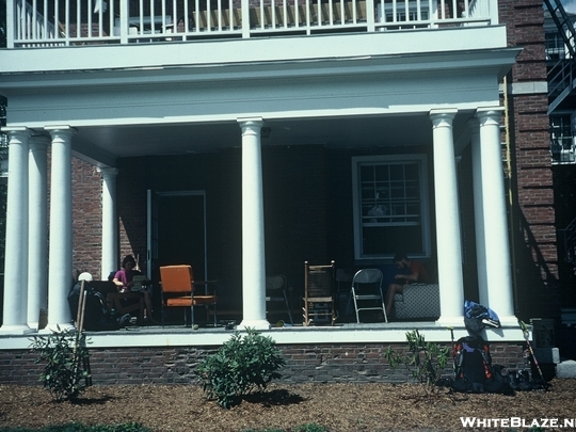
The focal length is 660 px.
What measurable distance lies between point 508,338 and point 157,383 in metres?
5.00

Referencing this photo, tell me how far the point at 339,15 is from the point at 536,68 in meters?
4.08

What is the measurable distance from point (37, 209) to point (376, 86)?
18.1 feet

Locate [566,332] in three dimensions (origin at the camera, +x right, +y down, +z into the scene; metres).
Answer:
(5.29, 2.21, 12.55)

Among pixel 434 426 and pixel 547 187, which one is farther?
pixel 547 187

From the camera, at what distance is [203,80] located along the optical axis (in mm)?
9653

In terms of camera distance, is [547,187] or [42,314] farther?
[547,187]

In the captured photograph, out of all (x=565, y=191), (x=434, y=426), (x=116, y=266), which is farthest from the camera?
(x=565, y=191)

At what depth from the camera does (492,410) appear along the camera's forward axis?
7.72 metres

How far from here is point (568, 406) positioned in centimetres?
797

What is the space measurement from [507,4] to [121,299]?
30.6ft

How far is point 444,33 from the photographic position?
9648 millimetres

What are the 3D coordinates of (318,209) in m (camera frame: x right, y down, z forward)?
(0.58, -0.12, 12.65)

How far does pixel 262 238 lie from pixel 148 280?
12.7ft

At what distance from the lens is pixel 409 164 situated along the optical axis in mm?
13213

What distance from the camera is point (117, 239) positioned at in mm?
13523

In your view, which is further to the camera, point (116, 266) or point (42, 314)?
point (116, 266)

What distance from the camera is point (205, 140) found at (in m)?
12.1

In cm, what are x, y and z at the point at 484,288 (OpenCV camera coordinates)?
(300, 111, 1007)

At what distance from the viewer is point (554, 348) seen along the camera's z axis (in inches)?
420

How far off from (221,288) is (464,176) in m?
5.36

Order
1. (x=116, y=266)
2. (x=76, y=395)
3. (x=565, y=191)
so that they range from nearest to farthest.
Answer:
(x=76, y=395)
(x=116, y=266)
(x=565, y=191)

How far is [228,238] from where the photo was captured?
1280 centimetres
